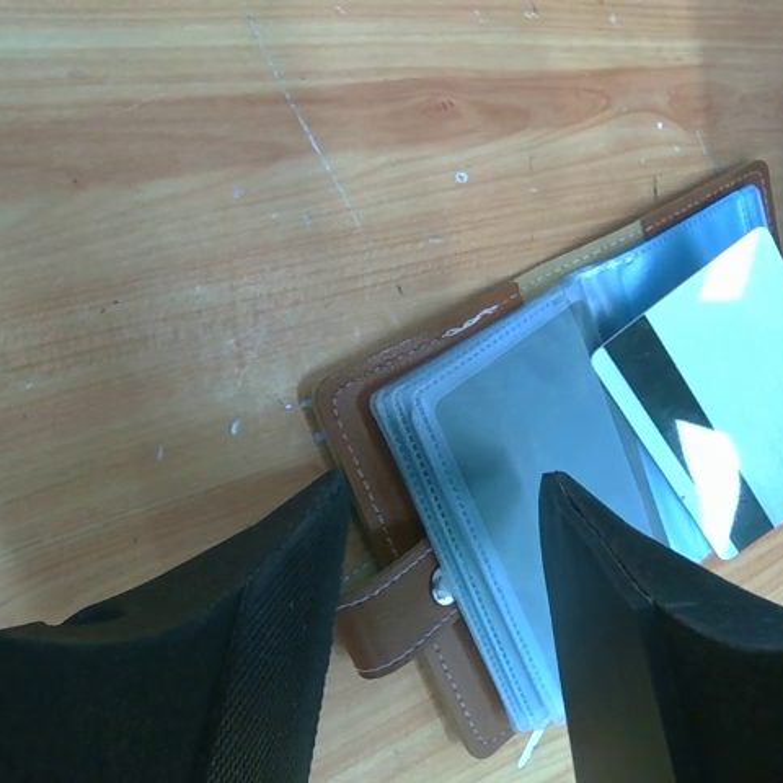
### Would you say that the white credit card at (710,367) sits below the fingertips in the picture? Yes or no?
no

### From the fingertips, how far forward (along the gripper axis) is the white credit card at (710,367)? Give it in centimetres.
4

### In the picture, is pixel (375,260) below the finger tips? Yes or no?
no

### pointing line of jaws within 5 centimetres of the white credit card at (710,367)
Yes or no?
no

